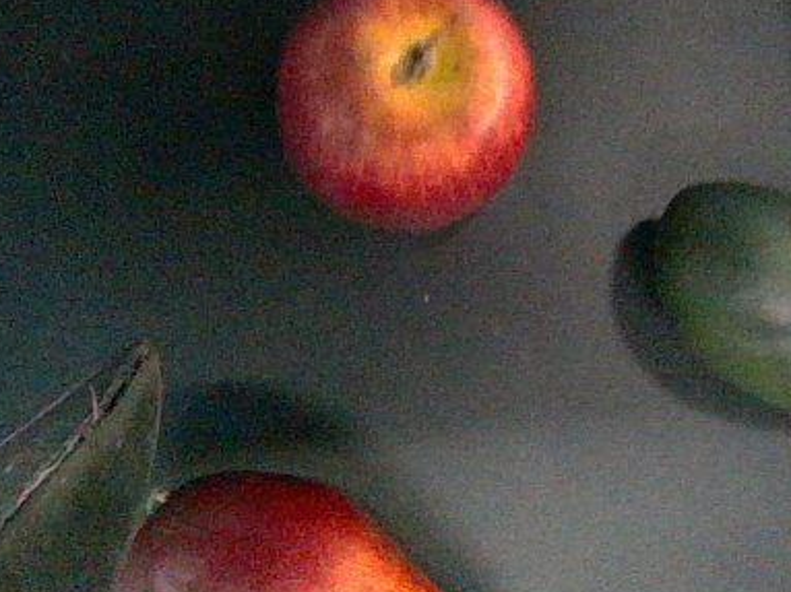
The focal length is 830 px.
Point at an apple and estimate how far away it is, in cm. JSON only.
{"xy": [403, 95], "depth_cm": 21.8}
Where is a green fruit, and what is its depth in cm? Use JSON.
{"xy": [785, 300], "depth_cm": 23.2}
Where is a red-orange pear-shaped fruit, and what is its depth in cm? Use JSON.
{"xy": [298, 584], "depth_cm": 20.5}
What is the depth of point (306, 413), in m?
0.262
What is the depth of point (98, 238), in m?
0.272
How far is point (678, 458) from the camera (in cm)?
26.4
